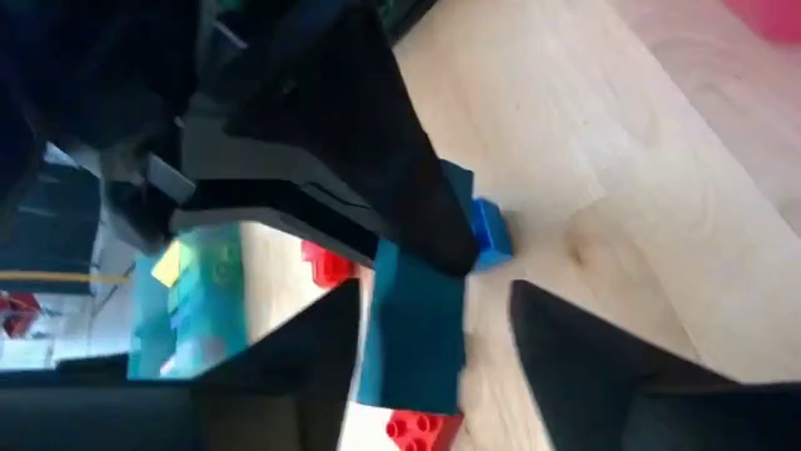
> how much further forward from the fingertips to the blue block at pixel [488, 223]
Roughly 10 centimeters ahead of the tips.
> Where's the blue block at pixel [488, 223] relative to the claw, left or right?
The blue block at pixel [488, 223]? right.
